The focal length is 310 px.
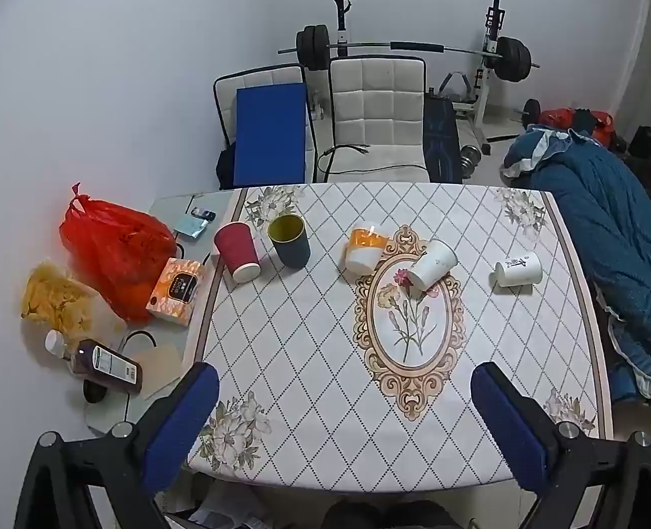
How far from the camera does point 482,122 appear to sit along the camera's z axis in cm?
194.2

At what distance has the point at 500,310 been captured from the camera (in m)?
0.54

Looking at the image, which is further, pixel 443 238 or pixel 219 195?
pixel 219 195

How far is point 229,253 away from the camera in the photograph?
0.62m

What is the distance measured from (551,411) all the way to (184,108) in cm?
135.6

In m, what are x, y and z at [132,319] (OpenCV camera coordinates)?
(-0.446, 0.122, 0.610)

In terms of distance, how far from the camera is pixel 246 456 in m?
0.46

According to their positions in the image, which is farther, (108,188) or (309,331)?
(108,188)

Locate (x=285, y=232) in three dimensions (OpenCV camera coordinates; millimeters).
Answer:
(-79, -63, 611)

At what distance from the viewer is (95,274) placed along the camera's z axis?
1.779ft

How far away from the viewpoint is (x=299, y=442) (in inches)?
18.36

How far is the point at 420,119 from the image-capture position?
1.18m

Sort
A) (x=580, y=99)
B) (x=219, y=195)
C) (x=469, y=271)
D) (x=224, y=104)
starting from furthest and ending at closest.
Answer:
(x=580, y=99) > (x=224, y=104) > (x=219, y=195) > (x=469, y=271)

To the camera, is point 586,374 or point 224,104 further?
point 224,104

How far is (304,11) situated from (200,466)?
230.3cm

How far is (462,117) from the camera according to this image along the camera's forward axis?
82.59 inches

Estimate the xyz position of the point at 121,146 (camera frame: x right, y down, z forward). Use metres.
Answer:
(-0.560, -0.322, 0.670)

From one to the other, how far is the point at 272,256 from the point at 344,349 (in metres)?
0.26

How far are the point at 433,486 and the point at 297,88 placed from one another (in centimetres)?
132.4

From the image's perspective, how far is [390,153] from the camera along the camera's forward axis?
1278 millimetres

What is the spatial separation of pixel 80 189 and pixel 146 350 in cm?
41.1

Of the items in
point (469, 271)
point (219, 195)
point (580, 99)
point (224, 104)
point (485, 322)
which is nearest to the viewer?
point (485, 322)

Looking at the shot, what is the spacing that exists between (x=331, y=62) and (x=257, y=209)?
2.467 ft
